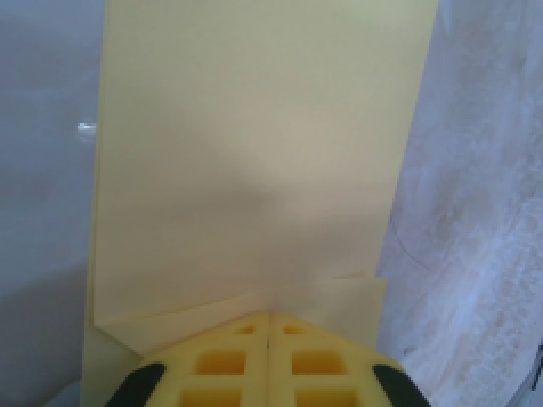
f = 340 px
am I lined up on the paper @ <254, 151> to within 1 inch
no
